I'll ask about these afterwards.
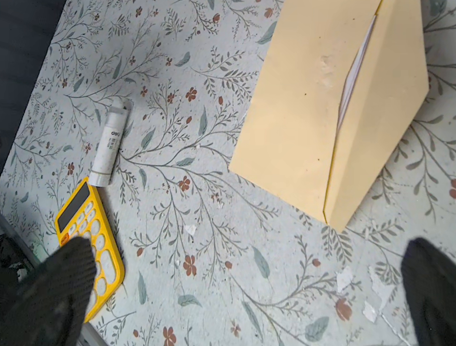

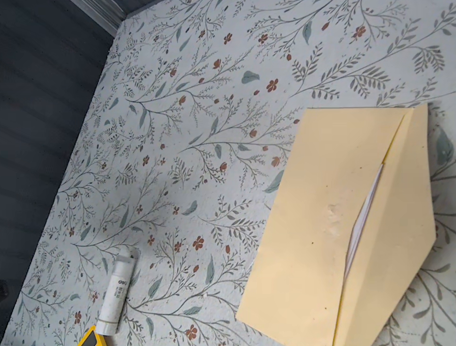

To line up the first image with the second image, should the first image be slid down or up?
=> down
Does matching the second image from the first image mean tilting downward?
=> no
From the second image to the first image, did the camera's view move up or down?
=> down
